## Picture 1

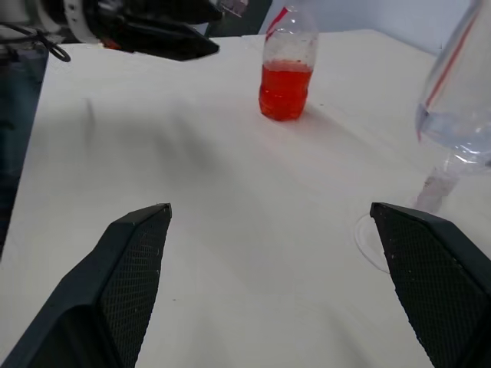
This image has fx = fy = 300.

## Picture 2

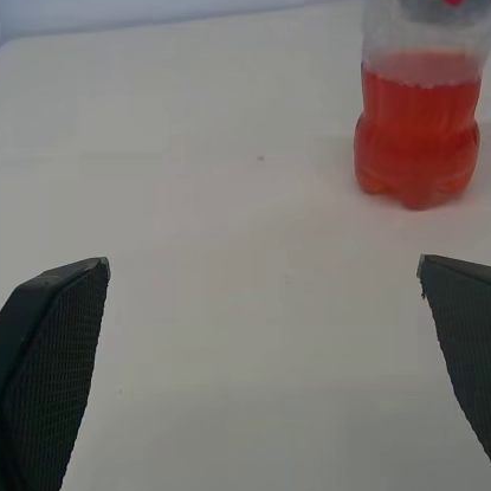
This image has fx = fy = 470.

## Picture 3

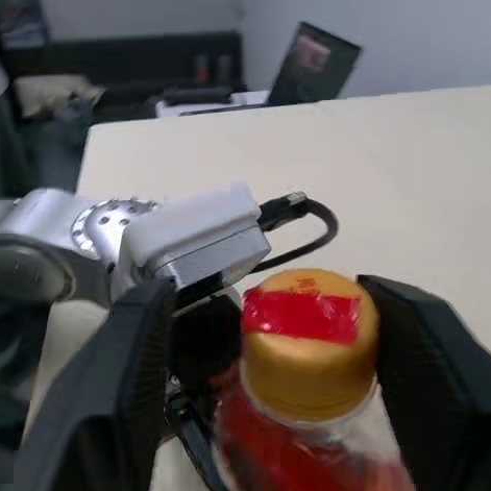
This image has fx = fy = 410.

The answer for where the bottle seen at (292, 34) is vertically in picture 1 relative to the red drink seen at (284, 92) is up.
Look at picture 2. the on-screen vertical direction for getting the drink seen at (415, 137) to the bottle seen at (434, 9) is up
